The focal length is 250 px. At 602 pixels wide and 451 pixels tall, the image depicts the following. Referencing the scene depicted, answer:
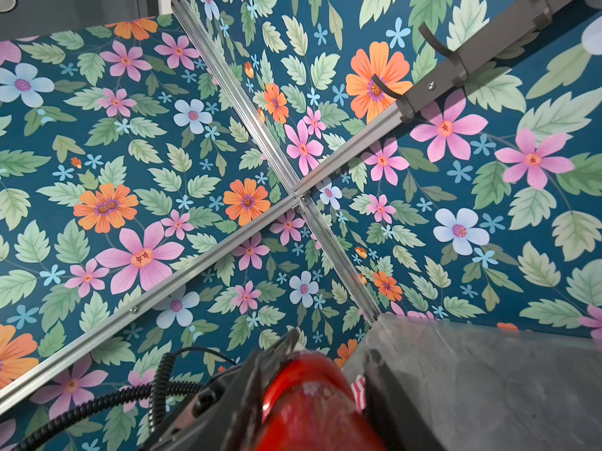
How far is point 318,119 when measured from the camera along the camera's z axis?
1.652ft

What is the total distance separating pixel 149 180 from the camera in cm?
54.9

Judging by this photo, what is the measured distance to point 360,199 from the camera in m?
0.534

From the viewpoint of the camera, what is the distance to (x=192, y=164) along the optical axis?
0.594 m

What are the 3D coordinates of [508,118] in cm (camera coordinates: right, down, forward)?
(24.8, -11.9, 29.2)

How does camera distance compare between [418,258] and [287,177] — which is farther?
[287,177]

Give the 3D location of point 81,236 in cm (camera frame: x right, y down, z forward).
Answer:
(-40.9, 1.8, 48.6)

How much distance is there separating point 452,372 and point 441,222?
0.777 ft

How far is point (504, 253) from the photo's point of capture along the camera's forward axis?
37.4cm

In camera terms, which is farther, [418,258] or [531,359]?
[418,258]

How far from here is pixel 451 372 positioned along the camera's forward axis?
0.427m

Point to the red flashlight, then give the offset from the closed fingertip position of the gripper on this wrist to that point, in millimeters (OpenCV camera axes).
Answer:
(307,401), offset (-2, -1, -22)

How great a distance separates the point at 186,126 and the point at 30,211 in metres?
0.316

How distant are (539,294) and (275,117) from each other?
57.9 centimetres

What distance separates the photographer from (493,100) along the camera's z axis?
29.4 centimetres

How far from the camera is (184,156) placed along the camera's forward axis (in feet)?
1.928

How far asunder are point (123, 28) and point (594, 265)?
0.934m

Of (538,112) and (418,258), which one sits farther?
(418,258)
